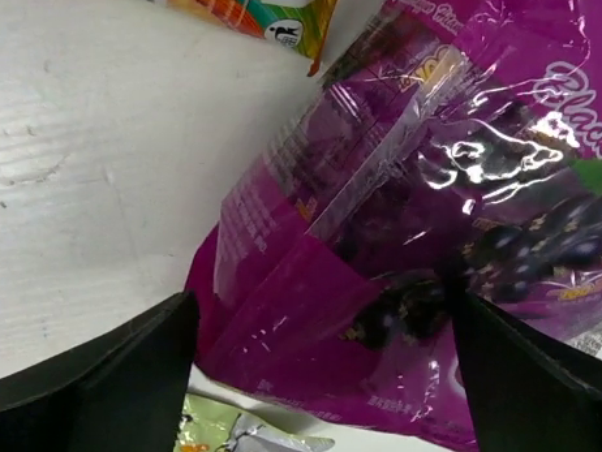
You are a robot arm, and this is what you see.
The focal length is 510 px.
Between the spot at pixel 153,168 and the spot at pixel 366,249, the more distant from the lens is the spot at pixel 153,168.
The actual distance between the spot at pixel 368,28 and the spot at pixel 491,404 is close to 9.4 centimetres.
The distance from the camera to the spot at pixel 293,236 is 11.2 centimetres.
Given the spot at pixel 386,435 and the spot at pixel 491,404, the farther one from the lens is the spot at pixel 386,435.
In the real scene, the spot at pixel 293,236 and the spot at pixel 386,435 are separated by 17.7 centimetres, point to point.
